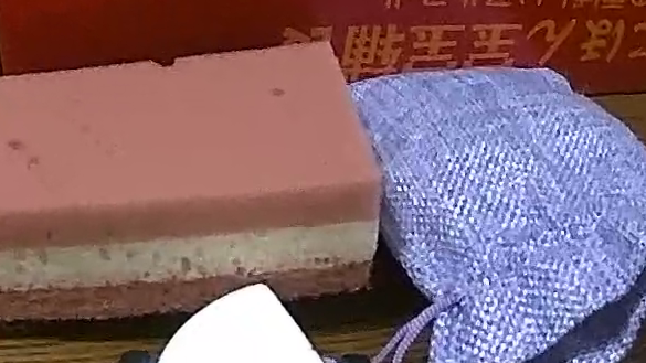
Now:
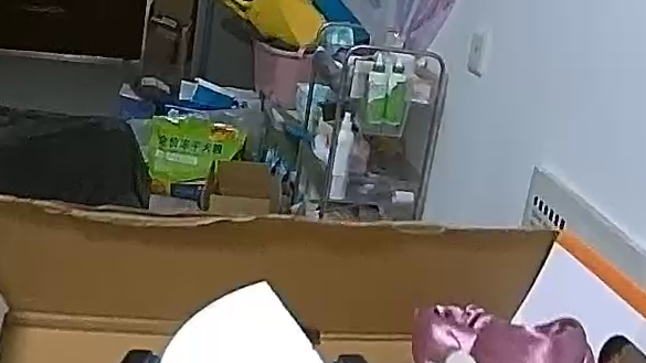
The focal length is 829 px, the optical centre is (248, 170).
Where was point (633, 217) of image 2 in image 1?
out of view
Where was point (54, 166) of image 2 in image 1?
out of view
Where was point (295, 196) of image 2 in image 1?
out of view
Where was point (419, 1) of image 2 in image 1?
out of view
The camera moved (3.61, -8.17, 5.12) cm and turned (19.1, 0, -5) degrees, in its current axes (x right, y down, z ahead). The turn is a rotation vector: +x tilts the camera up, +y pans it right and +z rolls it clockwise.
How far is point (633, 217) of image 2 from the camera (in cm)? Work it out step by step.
Same point in image 1: out of view, so can't triangulate
Depth by eye ≈ 113.2 cm
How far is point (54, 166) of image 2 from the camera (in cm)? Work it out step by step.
Same point in image 1: out of view, so can't triangulate
Depth by eye ≈ 112.7 cm
